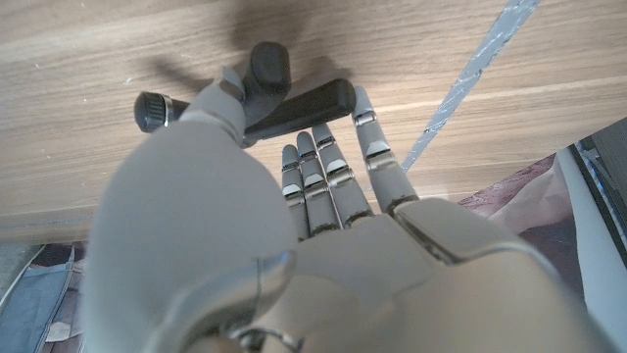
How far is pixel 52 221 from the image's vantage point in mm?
515

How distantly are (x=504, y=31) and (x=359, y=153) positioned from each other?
0.167 m

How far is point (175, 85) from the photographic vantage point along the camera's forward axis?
0.166 metres

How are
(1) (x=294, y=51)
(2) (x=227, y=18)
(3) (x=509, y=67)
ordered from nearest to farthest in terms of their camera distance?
(2) (x=227, y=18)
(1) (x=294, y=51)
(3) (x=509, y=67)

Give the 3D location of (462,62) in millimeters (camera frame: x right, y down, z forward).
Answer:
(114, -82, 162)

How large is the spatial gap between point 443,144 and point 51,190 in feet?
1.922

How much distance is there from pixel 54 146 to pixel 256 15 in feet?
0.885

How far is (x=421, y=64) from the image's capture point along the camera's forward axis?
16.1cm

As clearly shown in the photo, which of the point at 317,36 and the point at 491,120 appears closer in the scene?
the point at 317,36

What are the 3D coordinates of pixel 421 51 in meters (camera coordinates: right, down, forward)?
(0.078, -0.083, 0.151)

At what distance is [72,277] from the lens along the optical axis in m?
0.775

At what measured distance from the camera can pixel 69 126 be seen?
20.3 centimetres

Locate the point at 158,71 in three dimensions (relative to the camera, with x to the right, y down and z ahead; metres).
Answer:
(-0.106, -0.072, 0.153)

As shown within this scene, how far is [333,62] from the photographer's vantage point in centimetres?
15.5

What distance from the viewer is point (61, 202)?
0.396m

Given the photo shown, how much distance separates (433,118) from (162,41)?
0.778 ft

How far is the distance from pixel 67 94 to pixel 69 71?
0.031 metres

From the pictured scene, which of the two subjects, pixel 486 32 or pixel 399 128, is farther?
pixel 399 128

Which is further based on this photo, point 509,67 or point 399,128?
point 399,128

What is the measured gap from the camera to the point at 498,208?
1.900ft

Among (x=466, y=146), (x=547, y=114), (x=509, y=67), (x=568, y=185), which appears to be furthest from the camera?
(x=568, y=185)

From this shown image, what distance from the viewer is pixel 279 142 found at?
0.821ft

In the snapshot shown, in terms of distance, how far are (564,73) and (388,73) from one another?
147 mm
